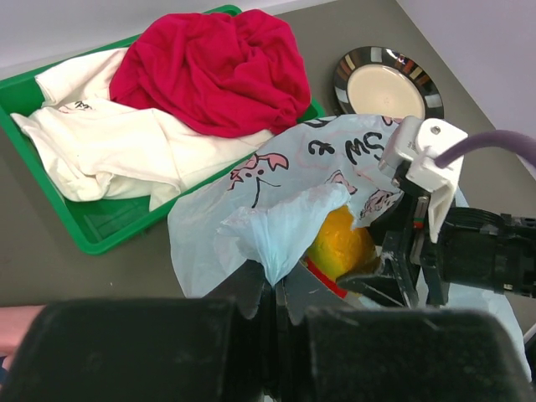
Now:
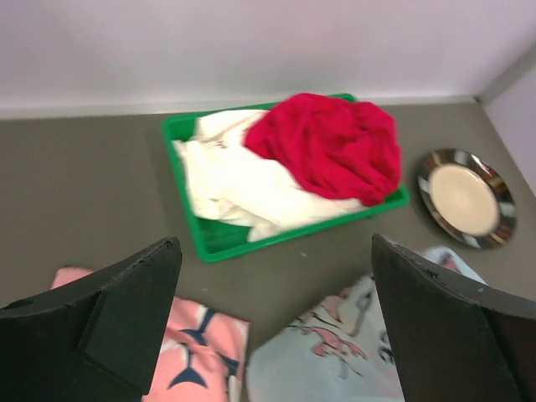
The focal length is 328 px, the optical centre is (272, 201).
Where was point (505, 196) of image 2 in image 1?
[428, 86]
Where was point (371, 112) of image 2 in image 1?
[260, 22]
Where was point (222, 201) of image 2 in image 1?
[100, 175]
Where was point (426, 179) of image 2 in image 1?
[344, 88]
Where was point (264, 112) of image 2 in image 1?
[125, 50]
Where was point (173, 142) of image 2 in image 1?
[11, 117]
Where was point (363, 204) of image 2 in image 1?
[274, 134]
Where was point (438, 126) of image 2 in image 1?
[346, 25]
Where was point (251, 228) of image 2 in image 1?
[150, 196]
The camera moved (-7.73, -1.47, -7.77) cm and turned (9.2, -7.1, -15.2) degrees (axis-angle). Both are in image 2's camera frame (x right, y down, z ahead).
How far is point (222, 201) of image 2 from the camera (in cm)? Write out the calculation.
Same point in image 1: (100, 175)
Lens distortion: small
With the camera's turn undone = (100, 175) rotated by (-9.2, 7.1, 15.2) degrees = (155, 191)
Shift in x = 155 − 222 = -67 px
Pixels from centre = 155 − 272 = -117 px
Depth = (focal length × move right − pixels from centre × move ahead) / shift = (328 × (-7.73) − (-117) × (-7.77)) / (-67) = (-2535.44 − 909.09) / (-67) = -3444.53 / (-67) = 51.4 cm
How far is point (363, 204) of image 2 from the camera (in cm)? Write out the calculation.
Same point in image 1: (274, 134)
Lens distortion: small
With the camera's turn undone = (274, 134) rotated by (-9.2, 7.1, 15.2) degrees = (325, 195)
Shift in x = 325 − 363 = -38 px
Pixels from centre = 325 − 272 = 53 px
Depth = (focal length × move right − pixels from centre × move ahead) / shift = (328 × (-7.73) − 53 × (-7.77)) / (-38) = (-2535.44 − (-411.81)) / (-38) = -2123.63 / (-38) = 55.9 cm
